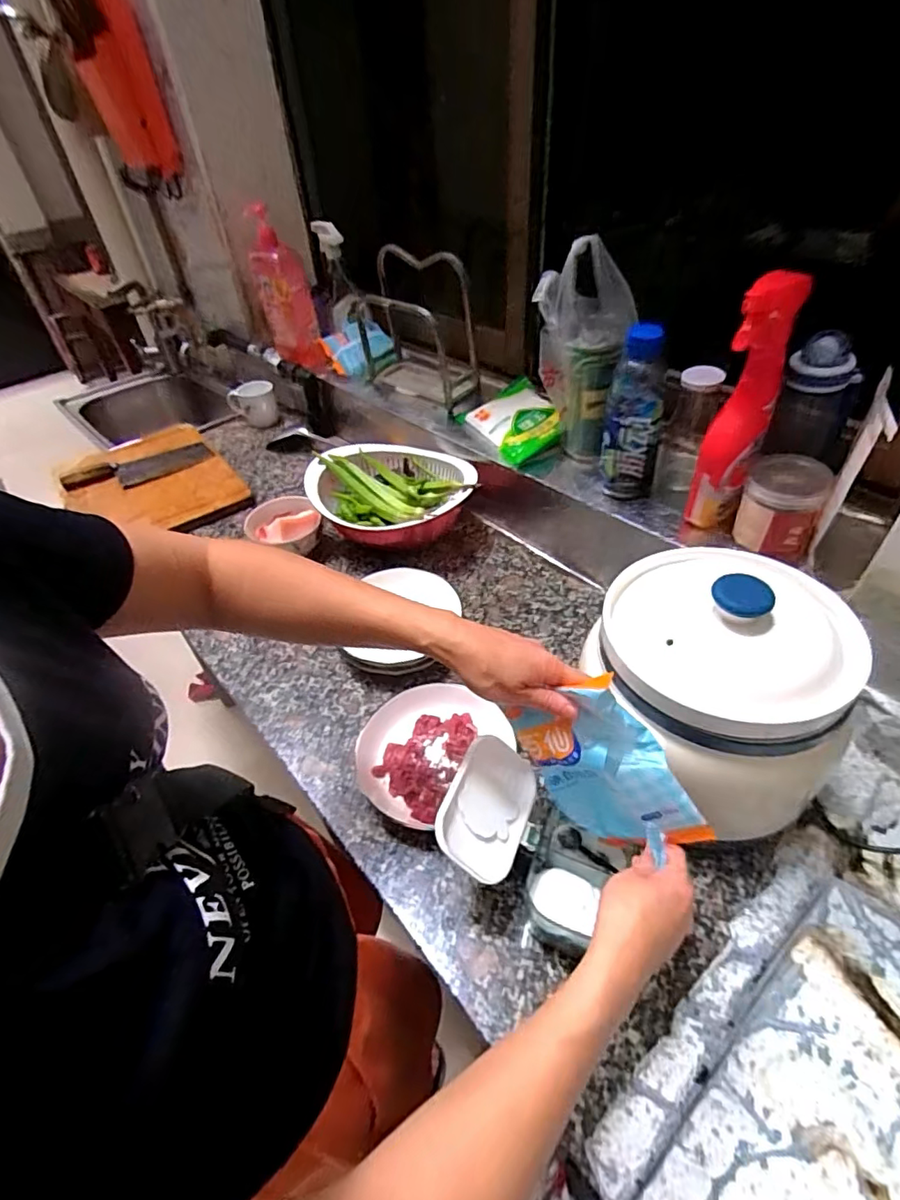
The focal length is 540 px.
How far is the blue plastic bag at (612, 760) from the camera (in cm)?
44.4
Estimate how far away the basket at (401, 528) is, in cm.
90.3
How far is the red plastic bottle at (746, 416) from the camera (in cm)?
61.2
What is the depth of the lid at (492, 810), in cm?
47.9
